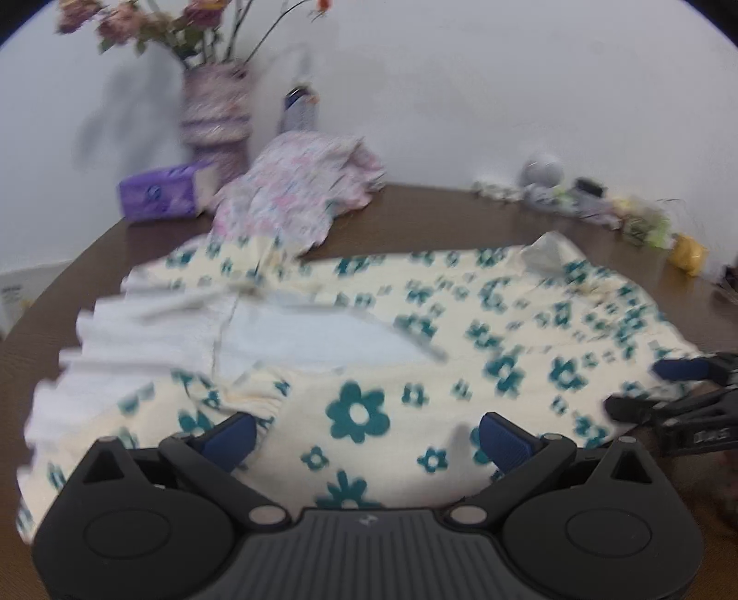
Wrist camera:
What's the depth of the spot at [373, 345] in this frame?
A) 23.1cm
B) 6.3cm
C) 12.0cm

A) 23.1cm

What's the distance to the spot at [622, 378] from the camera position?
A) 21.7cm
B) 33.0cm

A) 21.7cm

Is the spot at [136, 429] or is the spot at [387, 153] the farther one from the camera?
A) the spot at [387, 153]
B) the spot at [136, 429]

A) the spot at [387, 153]

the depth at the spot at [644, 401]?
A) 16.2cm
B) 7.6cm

A) 16.2cm

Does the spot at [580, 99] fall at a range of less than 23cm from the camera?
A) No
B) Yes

A) No

